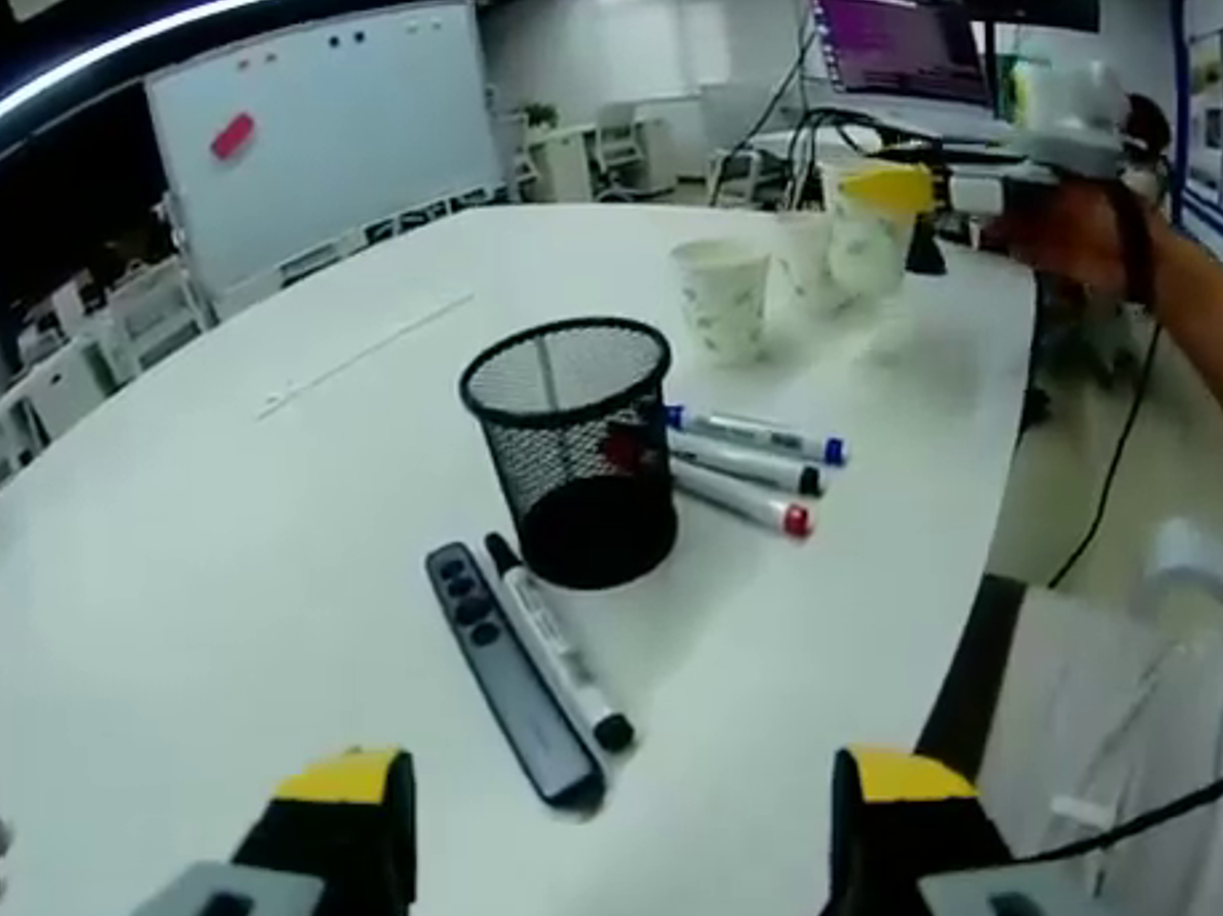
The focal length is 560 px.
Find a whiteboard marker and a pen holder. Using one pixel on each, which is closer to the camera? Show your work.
Whiteboard marker: at (556, 655), depth ≈ 21.6 cm
Pen holder: at (551, 393), depth ≈ 27.1 cm
Comparison: 21.6 < 27.1
Answer: whiteboard marker
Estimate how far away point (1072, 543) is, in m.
1.094
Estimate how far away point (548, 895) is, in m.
0.153
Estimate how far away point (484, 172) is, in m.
1.381
